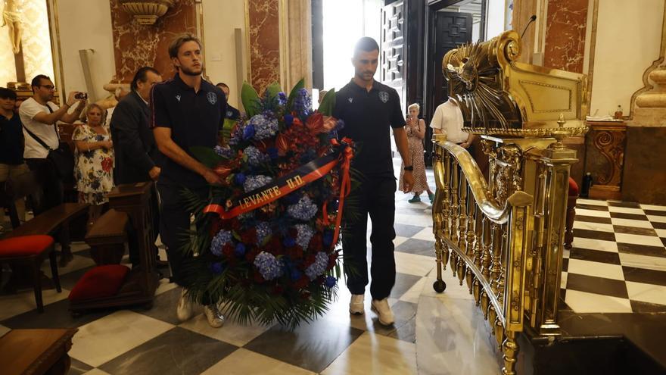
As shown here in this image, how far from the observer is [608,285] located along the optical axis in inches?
99.0

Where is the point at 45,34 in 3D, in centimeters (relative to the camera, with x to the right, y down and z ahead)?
(-467, -249, 755)

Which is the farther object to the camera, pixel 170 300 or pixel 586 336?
pixel 170 300

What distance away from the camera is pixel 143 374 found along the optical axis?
2.18 meters

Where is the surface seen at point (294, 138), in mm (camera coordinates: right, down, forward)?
(-198, -250, 2361)

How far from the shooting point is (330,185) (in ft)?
7.97

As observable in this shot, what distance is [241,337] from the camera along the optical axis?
254cm

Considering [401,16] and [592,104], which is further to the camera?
[401,16]

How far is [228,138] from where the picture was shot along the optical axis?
8.53 ft

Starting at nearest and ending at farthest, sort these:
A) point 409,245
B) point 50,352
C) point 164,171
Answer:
1. point 50,352
2. point 164,171
3. point 409,245

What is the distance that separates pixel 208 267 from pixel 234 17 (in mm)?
4971

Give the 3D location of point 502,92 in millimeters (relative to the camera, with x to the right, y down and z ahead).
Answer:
(652, -366, 1781)

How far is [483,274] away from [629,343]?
0.60m

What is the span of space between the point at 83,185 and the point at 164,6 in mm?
3135

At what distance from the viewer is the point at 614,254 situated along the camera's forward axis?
320 centimetres

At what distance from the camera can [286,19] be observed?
21.5ft

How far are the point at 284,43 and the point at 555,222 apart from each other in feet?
18.3

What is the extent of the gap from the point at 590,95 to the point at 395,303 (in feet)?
15.3

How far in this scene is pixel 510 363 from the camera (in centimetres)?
174

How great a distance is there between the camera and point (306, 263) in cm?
238

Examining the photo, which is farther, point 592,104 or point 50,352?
point 592,104

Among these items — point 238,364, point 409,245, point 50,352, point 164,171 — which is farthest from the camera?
point 409,245

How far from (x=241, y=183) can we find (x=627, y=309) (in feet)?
6.30
